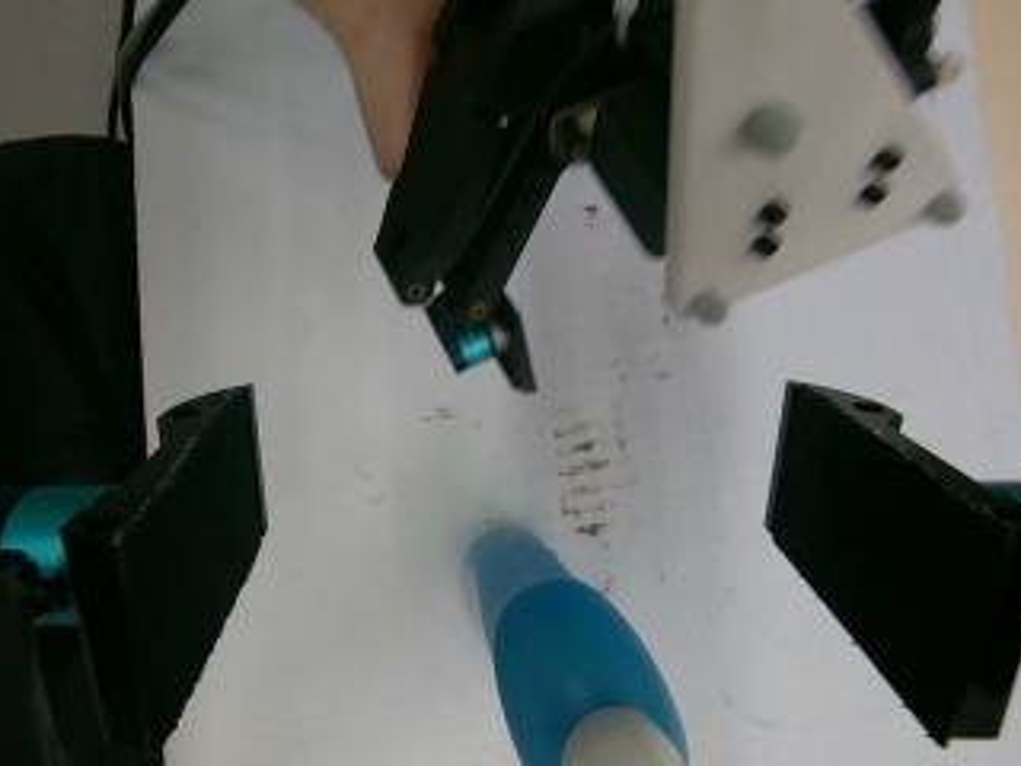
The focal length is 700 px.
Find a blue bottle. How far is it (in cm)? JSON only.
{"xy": [591, 713], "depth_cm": 19.2}
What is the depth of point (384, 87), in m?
0.170
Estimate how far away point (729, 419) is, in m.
0.391
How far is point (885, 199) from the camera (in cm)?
12.1
